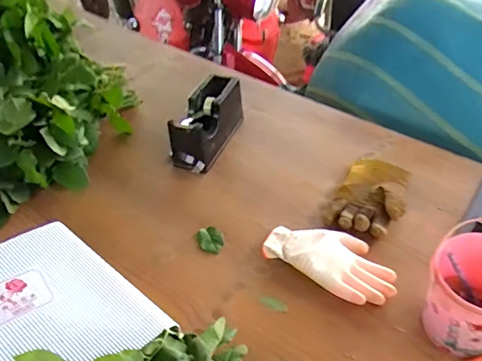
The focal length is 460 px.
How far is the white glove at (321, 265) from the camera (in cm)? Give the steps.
Opposite edges: (275, 228), (396, 294)
Real size ≈ 21.9 cm
Size in the image = √((396 − 275)² + (294 − 228)²) = 138 px
Depth = focal length × real size / size in the image = 460 × 21.9 / 138 = 73.0 cm
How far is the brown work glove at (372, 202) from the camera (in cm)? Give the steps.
Opposite edges: (331, 191), (405, 208)
Real size ≈ 13.6 cm
Size in the image = √((405 − 331)² + (208 − 191)²) = 76 px
Depth = focal length × real size / size in the image = 460 × 13.6 / 76 = 82.3 cm
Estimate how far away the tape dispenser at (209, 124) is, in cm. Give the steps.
Opposite edges: (236, 78), (175, 166)
Real size ≈ 21.5 cm
Size in the image = √((236 − 175)² + (166 − 78)²) = 107 px
Depth = focal length × real size / size in the image = 460 × 21.5 / 107 = 92.4 cm
